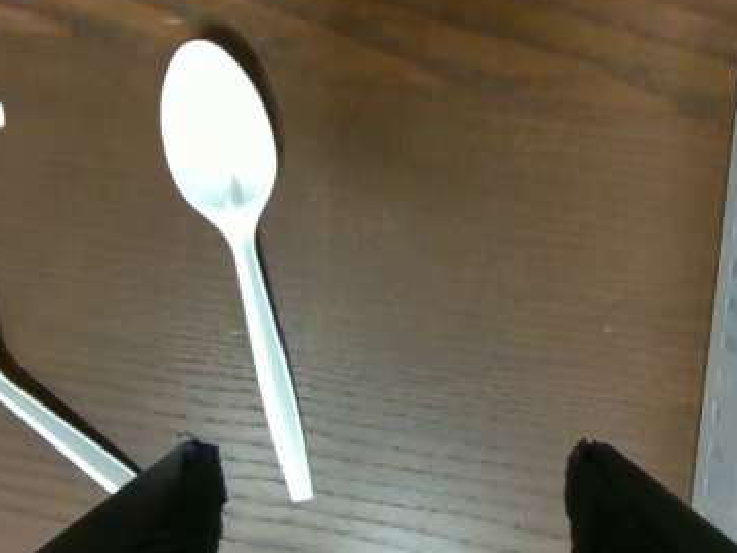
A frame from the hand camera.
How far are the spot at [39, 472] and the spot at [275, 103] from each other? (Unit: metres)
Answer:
0.162
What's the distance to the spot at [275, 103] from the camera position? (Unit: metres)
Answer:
0.236
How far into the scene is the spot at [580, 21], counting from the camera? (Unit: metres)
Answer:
0.234
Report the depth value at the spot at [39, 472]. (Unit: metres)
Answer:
0.253
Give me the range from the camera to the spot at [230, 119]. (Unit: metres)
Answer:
0.230
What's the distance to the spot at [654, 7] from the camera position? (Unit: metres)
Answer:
0.234
